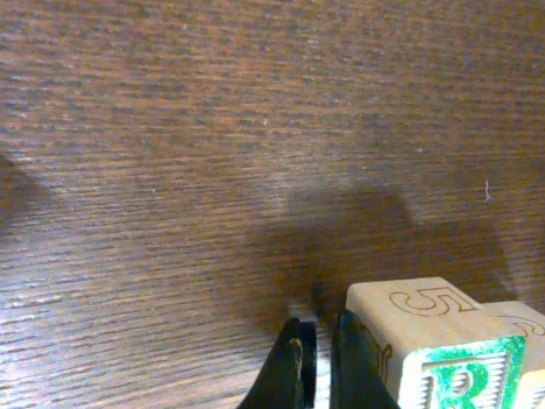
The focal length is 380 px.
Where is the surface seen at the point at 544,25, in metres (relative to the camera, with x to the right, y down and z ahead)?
(0.073, -0.049, 0.094)

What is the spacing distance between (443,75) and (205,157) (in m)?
0.063

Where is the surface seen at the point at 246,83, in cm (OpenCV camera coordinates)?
(-0.6, -2.7, 8.5)

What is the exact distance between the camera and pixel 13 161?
0.264 feet

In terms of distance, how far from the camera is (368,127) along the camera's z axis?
92 millimetres

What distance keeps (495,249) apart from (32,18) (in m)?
0.127

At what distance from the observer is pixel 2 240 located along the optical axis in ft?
0.273

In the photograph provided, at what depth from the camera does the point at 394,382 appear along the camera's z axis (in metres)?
0.076

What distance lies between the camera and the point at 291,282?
0.319 ft

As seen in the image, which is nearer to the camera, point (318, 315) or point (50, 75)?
point (50, 75)

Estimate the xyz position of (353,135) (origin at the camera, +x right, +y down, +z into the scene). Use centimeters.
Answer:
(2.0, -1.7, 9.2)

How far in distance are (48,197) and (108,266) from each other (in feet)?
0.062

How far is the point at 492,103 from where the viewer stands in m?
0.097

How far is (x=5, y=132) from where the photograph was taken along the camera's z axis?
0.259 ft

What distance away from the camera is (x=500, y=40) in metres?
0.093

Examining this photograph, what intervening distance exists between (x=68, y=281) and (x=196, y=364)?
1.42 inches

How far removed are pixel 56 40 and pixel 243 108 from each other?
0.038 m

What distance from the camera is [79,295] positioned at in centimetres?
8.9

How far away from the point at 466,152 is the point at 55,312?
108mm
